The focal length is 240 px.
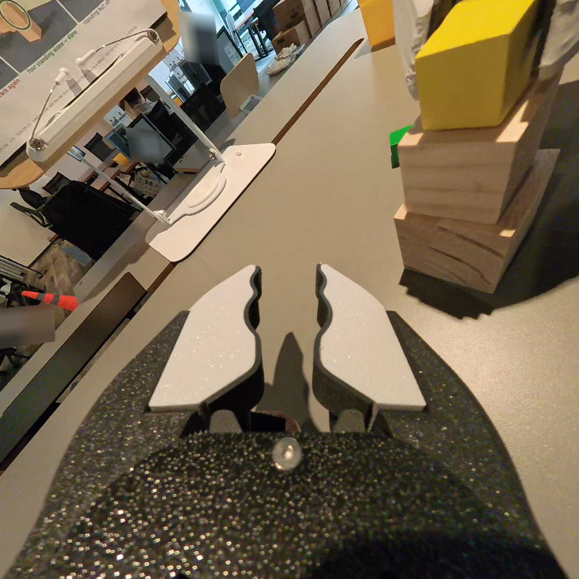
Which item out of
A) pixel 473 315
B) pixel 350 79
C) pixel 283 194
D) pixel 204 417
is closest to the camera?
pixel 204 417

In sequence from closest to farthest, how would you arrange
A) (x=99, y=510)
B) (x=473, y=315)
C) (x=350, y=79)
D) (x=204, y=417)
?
(x=99, y=510) → (x=204, y=417) → (x=473, y=315) → (x=350, y=79)

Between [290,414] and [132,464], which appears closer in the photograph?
[132,464]

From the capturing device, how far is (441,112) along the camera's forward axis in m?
0.084

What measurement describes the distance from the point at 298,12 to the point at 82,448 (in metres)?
2.903

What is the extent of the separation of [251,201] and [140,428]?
29.3 cm

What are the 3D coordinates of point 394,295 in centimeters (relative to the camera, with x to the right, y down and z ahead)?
(7.0, 0.4, 16.1)

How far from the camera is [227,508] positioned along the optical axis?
43 mm

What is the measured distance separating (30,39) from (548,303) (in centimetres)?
50.3

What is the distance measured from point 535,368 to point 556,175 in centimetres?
12.6

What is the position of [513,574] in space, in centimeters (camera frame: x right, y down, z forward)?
(3.4, 4.3, 3.7)

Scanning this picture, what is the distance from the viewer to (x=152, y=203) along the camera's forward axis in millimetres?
1943

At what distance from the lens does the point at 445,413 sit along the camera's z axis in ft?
0.202

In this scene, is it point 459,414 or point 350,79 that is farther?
point 350,79

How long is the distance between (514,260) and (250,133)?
0.443 metres

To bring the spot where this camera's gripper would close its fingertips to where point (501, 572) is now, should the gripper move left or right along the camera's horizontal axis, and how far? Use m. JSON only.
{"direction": "right", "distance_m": 0.033}

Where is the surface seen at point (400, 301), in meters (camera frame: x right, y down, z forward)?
(0.072, 0.008, 0.157)

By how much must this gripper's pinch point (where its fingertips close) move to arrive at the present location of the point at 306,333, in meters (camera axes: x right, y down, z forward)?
(0.013, 0.042, 0.033)

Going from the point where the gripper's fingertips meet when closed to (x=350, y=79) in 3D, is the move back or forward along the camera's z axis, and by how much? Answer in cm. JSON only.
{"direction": "forward", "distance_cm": 20.9}

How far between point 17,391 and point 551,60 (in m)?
0.581

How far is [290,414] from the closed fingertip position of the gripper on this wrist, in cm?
8.9

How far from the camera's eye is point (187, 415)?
0.060 meters

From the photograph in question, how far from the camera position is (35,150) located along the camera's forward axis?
0.265 m

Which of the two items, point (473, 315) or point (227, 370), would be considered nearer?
point (227, 370)

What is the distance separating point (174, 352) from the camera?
0.253 ft

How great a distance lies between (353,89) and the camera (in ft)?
1.096

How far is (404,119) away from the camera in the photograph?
0.817ft
